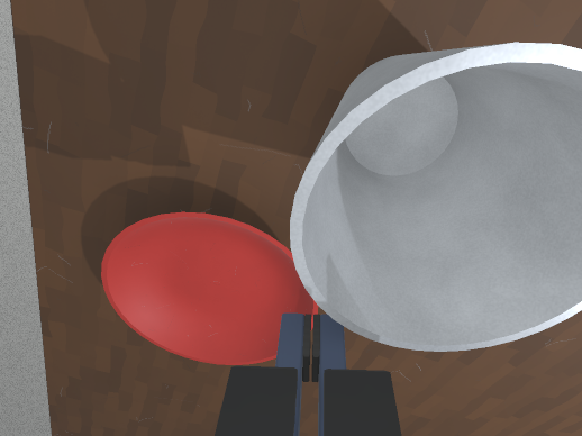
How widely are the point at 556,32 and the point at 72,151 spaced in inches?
9.23

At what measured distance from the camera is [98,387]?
0.316 meters

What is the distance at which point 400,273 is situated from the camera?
11.5 cm

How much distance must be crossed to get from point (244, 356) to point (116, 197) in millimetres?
135

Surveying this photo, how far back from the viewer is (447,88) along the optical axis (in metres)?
0.138

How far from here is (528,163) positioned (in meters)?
0.101

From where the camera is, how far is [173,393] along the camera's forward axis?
1.022 ft

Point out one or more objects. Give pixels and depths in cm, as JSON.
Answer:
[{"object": "cup", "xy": [481, 193], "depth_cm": 12.3}, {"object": "bowl", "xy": [203, 287], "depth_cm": 22.3}]

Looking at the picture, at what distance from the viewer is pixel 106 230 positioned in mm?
210

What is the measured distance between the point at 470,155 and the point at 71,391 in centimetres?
39.2

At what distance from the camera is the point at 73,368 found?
302 millimetres

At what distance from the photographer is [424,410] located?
11.41 inches

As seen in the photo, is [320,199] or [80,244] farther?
[80,244]

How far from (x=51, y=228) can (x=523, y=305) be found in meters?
0.249

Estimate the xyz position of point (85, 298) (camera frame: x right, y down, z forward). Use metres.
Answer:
(-0.146, 0.058, 0.247)

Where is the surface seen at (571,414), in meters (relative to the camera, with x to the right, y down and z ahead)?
(0.252, 0.176, 0.272)
